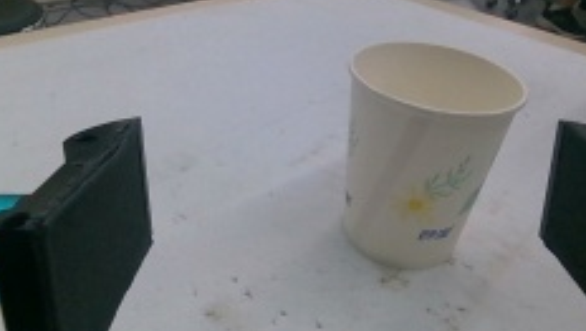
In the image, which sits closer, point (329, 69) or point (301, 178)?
point (301, 178)

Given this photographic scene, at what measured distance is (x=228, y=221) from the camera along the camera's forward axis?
25.5 centimetres

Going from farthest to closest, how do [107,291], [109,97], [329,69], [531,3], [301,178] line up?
[531,3]
[329,69]
[109,97]
[301,178]
[107,291]

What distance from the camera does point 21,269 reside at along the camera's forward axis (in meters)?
0.068

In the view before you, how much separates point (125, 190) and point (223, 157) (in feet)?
0.680

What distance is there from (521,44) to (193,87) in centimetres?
34.9

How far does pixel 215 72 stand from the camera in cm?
39.7

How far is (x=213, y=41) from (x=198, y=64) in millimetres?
51

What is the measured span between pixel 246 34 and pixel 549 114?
0.253m

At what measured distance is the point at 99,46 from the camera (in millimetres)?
414

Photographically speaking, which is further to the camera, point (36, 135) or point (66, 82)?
point (66, 82)

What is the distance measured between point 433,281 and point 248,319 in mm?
81

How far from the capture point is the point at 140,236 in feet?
0.329

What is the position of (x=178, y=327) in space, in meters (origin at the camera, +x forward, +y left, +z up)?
(0.201, 0.042, -0.058)

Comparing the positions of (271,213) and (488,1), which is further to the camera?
(488,1)

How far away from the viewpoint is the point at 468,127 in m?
0.193

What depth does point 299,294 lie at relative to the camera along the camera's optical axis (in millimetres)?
220

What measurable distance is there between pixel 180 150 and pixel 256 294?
0.113m

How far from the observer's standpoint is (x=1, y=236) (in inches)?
2.61

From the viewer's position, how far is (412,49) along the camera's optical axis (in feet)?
0.796

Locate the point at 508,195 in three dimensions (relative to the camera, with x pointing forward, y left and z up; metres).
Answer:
(0.298, -0.118, -0.016)

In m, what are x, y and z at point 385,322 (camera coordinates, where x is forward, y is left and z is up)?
(0.213, -0.035, -0.060)

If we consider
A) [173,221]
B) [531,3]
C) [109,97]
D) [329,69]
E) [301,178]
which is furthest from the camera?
[531,3]
